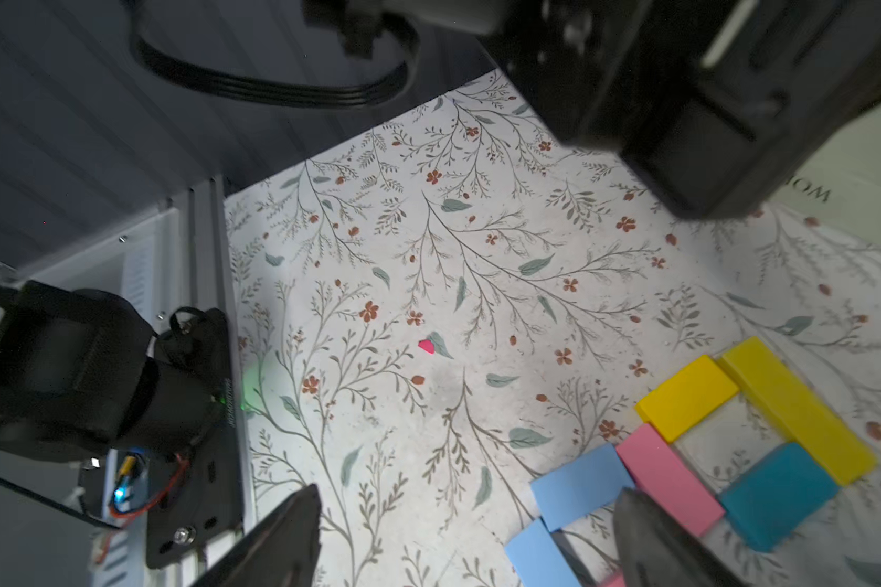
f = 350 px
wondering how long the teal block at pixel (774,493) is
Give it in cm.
6.3
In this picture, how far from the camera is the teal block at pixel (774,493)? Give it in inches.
8.2
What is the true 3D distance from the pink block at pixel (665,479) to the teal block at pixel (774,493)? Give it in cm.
5.9
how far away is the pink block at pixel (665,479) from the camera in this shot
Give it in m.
0.220
